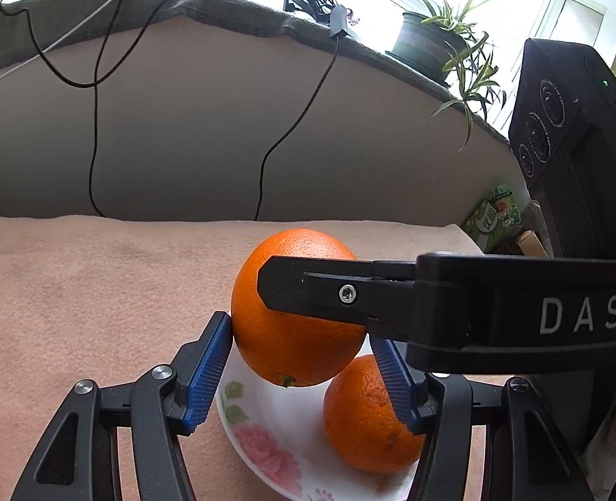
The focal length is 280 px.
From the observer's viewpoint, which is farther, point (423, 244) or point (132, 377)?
point (423, 244)

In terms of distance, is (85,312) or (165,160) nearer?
(85,312)

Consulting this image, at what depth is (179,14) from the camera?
0.186m

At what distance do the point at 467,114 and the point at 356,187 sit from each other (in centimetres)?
23.0

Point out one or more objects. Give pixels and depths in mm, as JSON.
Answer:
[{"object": "pink towel", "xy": [76, 283], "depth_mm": 147}, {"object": "potted plant", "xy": [435, 42], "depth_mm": 349}, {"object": "large orange", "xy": [295, 346], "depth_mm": 99}, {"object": "white flowered plate", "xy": [260, 439], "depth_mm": 118}]

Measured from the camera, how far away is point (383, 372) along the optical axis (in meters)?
0.094

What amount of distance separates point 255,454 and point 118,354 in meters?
0.098

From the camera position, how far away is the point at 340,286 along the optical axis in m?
0.076

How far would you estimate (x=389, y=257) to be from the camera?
0.306 m

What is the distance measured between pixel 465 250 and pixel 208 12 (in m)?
0.468

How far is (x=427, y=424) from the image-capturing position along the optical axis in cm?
6.2

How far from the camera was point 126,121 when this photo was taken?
24.8cm

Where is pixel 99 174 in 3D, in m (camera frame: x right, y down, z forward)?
(-0.259, -0.093, 0.274)

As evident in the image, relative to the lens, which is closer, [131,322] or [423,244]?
[131,322]

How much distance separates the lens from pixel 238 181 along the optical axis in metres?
0.375

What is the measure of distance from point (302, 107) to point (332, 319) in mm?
323

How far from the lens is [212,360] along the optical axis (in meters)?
0.089

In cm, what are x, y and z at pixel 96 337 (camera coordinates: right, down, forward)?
(-13.0, 5.5, 13.3)
